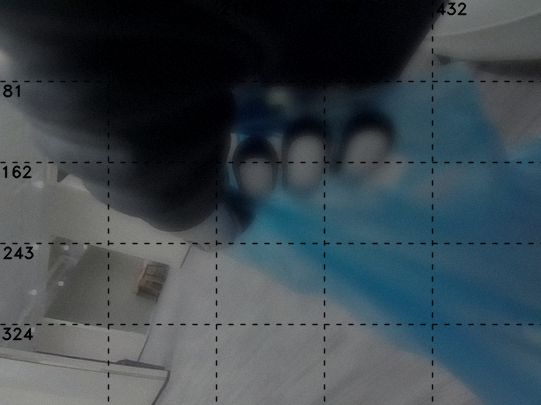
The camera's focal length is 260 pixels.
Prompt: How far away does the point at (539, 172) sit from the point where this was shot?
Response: 21.0 cm

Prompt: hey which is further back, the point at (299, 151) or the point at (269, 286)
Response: the point at (269, 286)

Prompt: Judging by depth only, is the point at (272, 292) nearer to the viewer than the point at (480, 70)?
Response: no

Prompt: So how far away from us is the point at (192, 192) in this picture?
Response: 6.3 cm

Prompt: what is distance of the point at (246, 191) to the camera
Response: 9.2 cm

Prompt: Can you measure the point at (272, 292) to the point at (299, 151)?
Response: 143.1 cm

